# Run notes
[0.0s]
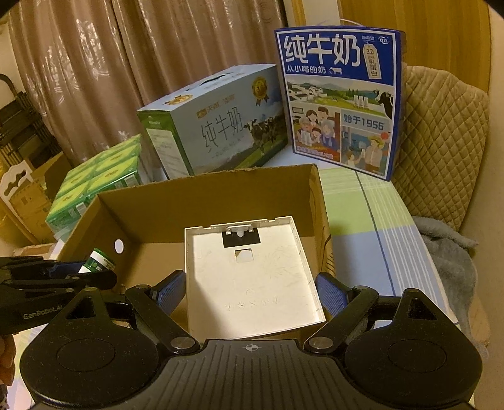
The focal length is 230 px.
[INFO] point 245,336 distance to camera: 0.12 m
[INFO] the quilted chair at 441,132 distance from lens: 0.41 m
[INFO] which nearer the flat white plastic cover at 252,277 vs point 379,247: the flat white plastic cover at 252,277
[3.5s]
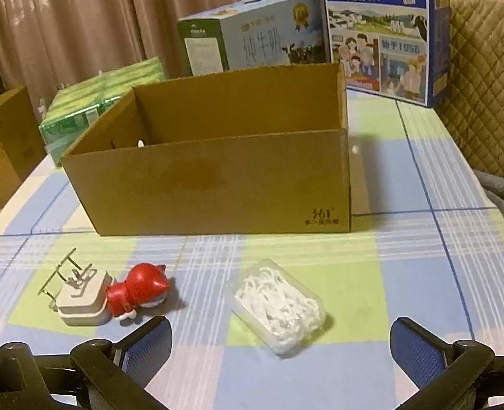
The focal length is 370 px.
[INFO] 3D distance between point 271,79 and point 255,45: 0.14 m
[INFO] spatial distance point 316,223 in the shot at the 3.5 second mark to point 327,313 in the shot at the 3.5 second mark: 0.11 m
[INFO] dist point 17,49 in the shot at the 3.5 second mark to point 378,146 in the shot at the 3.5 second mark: 1.90 m
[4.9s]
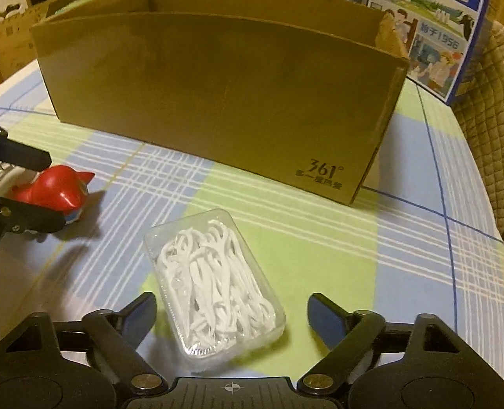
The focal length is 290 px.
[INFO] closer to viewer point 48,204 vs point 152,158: point 48,204
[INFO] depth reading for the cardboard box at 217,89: 0.19 m
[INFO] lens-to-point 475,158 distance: 0.53 m
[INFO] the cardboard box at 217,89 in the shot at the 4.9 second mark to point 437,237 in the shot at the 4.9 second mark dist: 0.22 m
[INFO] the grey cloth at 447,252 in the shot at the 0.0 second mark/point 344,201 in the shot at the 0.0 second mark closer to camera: point 344,201 in the shot at the 0.0 second mark
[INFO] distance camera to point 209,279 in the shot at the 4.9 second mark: 0.15 m
